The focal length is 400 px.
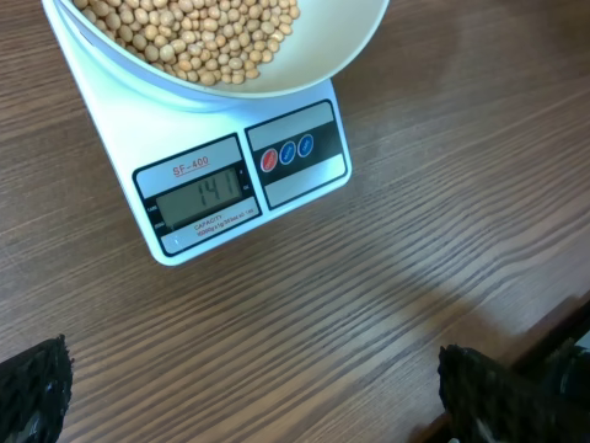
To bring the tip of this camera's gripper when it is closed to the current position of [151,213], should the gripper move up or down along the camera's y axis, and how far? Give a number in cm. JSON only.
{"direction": "up", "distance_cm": 3.9}

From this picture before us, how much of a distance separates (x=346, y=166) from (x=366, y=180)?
0.04 metres

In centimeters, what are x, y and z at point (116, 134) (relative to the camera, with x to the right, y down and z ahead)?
(-9.6, -4.6, 20.7)

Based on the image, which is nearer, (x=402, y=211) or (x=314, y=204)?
(x=314, y=204)

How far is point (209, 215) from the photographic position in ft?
0.80

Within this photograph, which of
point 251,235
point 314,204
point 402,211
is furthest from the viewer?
point 402,211

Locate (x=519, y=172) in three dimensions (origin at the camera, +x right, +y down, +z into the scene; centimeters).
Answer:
(21.9, -4.8, 40.6)

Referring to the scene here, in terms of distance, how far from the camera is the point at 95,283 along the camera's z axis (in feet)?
0.75

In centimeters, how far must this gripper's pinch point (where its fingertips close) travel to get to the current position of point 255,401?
21.3

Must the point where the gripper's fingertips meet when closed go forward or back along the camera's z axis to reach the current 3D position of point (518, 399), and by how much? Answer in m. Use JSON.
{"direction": "back", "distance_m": 0.020}

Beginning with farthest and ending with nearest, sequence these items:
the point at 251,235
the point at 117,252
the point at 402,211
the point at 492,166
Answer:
the point at 492,166
the point at 402,211
the point at 251,235
the point at 117,252

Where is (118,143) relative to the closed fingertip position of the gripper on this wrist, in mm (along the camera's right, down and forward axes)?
(-87, -76, 113)

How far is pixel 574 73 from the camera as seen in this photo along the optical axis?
0.44 metres

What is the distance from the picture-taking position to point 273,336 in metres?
0.29

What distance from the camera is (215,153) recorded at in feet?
0.78

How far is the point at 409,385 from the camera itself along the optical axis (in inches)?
13.94

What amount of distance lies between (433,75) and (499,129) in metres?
0.10

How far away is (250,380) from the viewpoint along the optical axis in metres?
0.28

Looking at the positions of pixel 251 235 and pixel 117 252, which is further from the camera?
pixel 251 235

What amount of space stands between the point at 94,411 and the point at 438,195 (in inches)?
12.13

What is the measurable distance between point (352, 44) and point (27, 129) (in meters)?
0.18

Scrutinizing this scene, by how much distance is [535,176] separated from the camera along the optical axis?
1.370ft

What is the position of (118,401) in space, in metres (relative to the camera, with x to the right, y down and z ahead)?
(-0.110, 0.112, 0.239)

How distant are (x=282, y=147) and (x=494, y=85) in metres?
0.24

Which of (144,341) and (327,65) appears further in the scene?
(144,341)

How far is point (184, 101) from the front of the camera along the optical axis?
8.44 inches

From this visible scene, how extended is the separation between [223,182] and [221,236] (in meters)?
0.03
